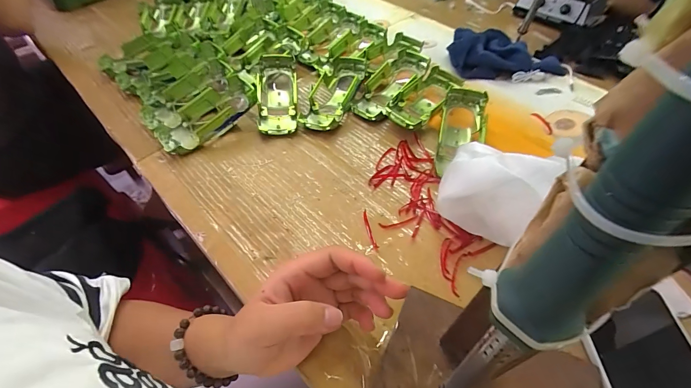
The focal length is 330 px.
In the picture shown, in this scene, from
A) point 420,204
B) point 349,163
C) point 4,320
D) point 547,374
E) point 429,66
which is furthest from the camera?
point 429,66

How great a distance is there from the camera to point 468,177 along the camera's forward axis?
26.9 centimetres

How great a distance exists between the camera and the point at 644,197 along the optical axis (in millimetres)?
75

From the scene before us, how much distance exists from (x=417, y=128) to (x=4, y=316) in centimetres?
39.8

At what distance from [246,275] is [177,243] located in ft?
2.776

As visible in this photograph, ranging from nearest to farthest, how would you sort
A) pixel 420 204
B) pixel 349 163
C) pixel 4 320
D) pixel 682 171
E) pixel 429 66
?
1. pixel 682 171
2. pixel 4 320
3. pixel 420 204
4. pixel 349 163
5. pixel 429 66

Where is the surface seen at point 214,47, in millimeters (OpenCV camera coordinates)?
(-210, -234, 528)

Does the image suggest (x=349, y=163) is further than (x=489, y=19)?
No

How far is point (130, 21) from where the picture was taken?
0.684 m

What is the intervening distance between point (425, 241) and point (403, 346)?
107 mm

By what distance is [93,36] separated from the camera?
0.687 meters

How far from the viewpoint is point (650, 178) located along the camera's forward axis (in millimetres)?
73

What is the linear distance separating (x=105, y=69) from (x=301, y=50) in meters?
0.312

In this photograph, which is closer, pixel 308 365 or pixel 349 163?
pixel 308 365

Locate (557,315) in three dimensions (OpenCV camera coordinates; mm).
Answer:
(65, 37, 101)

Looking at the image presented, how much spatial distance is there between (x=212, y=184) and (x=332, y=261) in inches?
8.42

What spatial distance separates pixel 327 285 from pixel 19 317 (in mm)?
187

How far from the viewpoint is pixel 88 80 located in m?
0.522

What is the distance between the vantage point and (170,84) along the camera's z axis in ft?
1.584

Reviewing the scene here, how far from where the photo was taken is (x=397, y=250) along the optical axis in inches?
12.90

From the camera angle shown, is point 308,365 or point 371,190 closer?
point 308,365

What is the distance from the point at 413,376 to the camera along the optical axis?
248 millimetres

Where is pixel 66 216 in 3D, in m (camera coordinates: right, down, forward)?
(-0.595, 0.049, 0.703)
